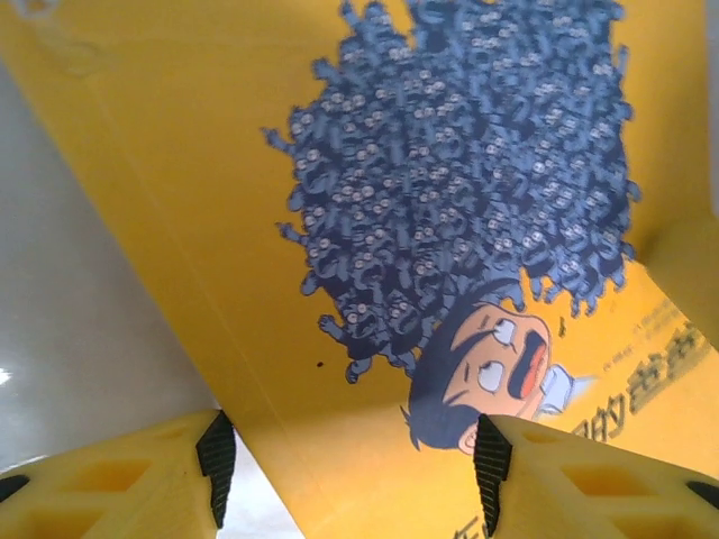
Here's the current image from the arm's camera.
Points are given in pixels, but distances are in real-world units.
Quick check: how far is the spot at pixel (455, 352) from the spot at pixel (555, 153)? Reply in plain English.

About 5.3 cm.

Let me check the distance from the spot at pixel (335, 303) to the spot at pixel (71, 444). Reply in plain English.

Estimated: 6.1 cm.

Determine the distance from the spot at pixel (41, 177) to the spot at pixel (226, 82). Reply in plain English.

Around 3.6 cm.

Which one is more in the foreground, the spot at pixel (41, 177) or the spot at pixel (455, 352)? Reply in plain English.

The closer one is the spot at pixel (41, 177).

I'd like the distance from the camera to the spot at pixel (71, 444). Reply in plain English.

Somewhere near 8.9 cm.

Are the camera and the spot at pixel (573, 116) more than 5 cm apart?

Yes.

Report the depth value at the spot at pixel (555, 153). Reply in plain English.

It's about 10.4 cm away.

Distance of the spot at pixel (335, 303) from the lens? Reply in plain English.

About 9.4 cm from the camera.

